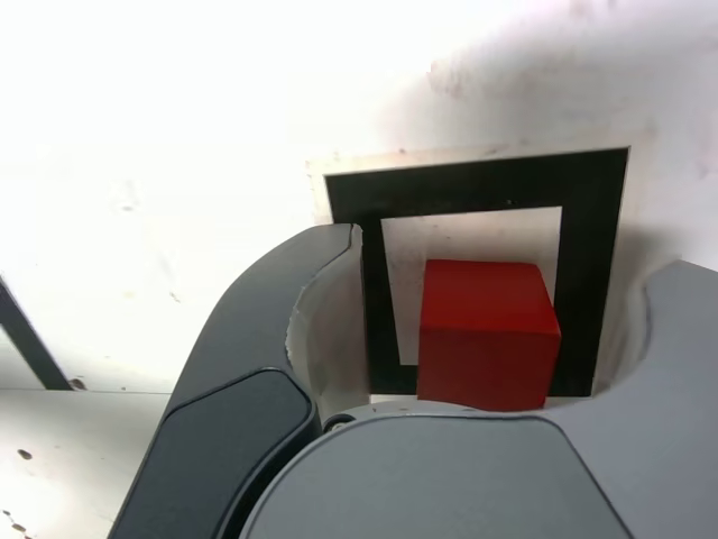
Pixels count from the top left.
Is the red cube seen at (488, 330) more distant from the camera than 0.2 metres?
Nope
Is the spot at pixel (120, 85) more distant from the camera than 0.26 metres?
Nope
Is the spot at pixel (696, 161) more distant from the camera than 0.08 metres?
Yep
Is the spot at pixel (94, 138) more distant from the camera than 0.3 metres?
Nope
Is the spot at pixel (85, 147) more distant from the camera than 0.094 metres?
Yep
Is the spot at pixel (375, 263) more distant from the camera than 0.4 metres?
Nope
